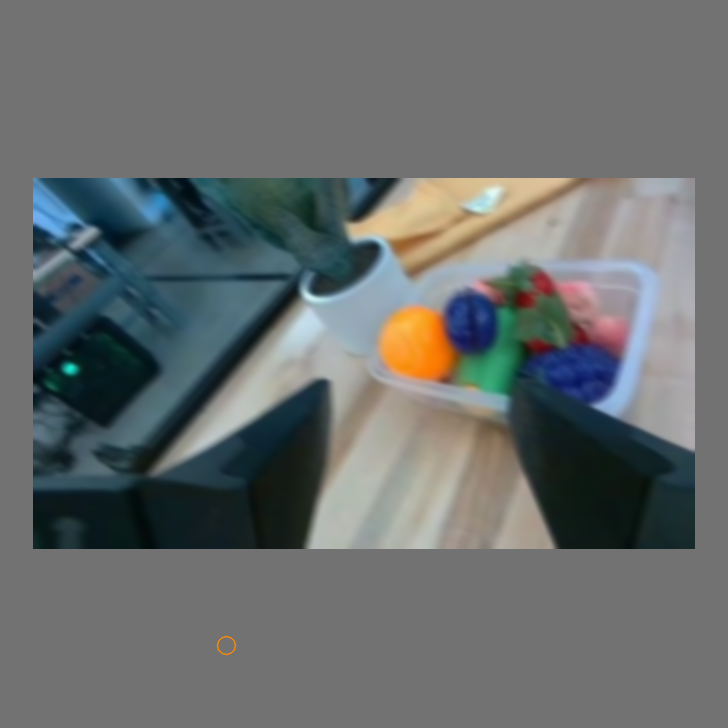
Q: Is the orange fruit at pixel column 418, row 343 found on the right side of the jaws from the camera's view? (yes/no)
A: Yes.
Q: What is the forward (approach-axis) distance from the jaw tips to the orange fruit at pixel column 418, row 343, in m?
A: About 0.158 metres.
